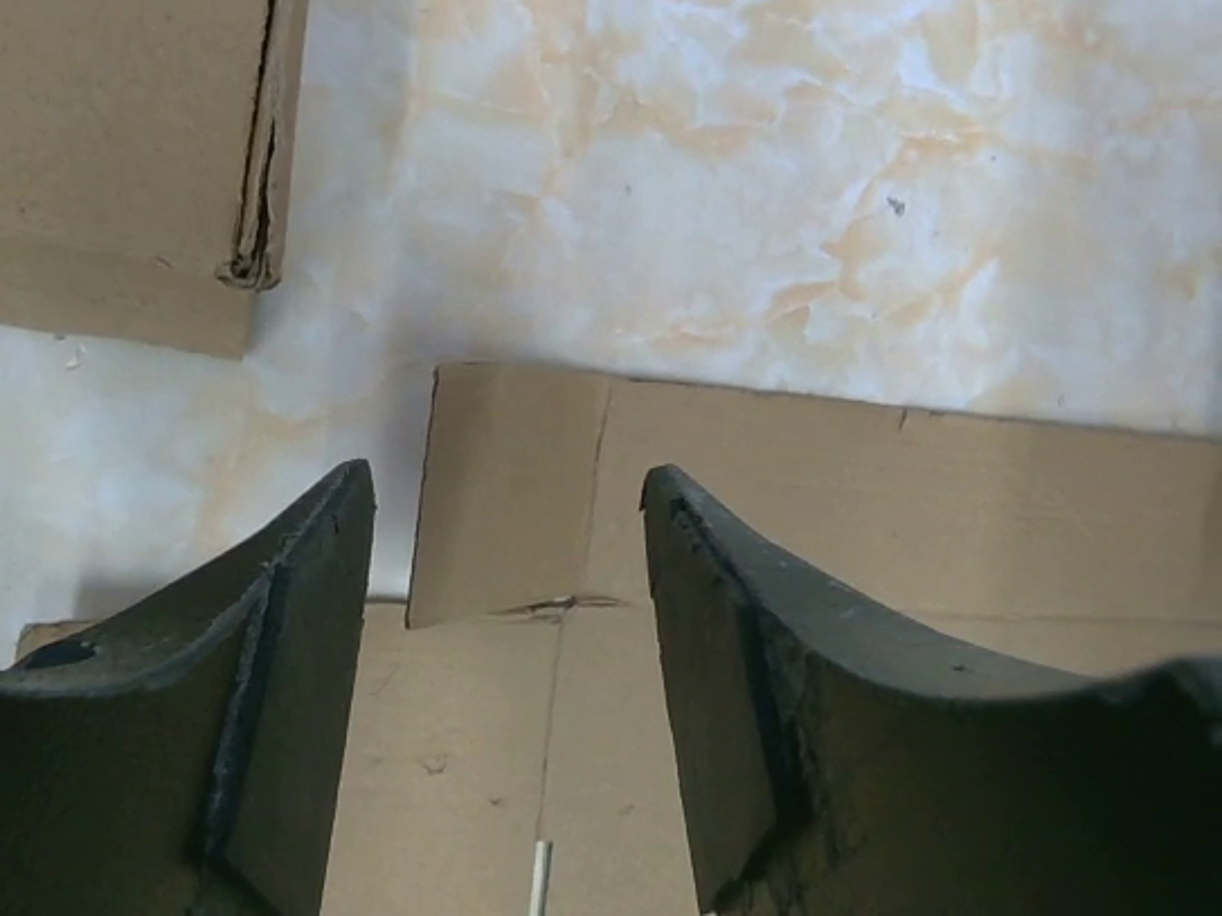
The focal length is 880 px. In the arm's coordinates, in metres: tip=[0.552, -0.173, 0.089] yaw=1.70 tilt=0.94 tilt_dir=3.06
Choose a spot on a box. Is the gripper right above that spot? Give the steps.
Box: pixel (1058, 545)
Going straight down, the gripper lands at: (447, 468)
Error right in the image ≈ 0.195 m
Error up in the image ≈ -0.028 m
Image right, in the arm's axes = (cos(yaw), sin(yaw)) = (cos(1.70), sin(1.70)) = (-0.129, 0.992)
Image up, in the arm's axes = (-sin(yaw), cos(yaw)) = (-0.992, -0.129)
Move = error right × image right + error up × image up = 0.195 × (-0.129, 0.992) + (-0.028) × (-0.992, -0.129) = (0.003, 0.197) m
Goal = tip + move = (0.552, -0.173) + (0.003, 0.197) = (0.555, 0.024) m
Distance to move = √(0.003² + 0.197²) = 0.197 m
Lined up (within 0.02 m)? 0.197 ≥ 0.02, so no
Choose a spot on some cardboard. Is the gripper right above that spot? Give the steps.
Cardboard: pixel (43, 37)
Going straight down, the gripper lands at: (447, 468)
Error right in the image ≈ -0.075 m
Error up in the image ≈ 0.069 m
Image right, in the arm's axes = (cos(yaw), sin(yaw)) = (cos(1.70), sin(1.70)) = (-0.129, 0.992)
Image up, in the arm's axes = (-sin(yaw), cos(yaw)) = (-0.992, -0.129)
Move = error right × image right + error up × image up = -0.075 × (-0.129, 0.992) + 0.069 × (-0.992, -0.129) = (-0.059, -0.083) m
Goal = tip + move = (0.552, -0.173) + (-0.059, -0.083) = (0.493, -0.256) m
Distance to move = √((-0.059)² + (-0.083)²) = 0.102 m
Lined up (within 0.02 m)? 0.102 ≥ 0.02, so no
